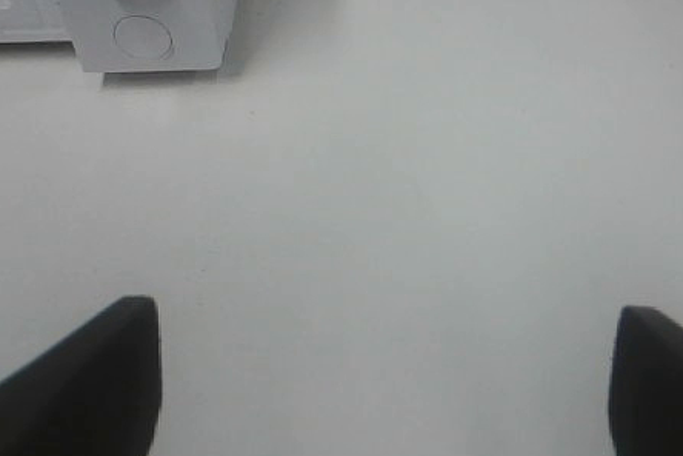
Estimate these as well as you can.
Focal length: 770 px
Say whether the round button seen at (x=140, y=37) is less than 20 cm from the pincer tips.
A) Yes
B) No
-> B) No
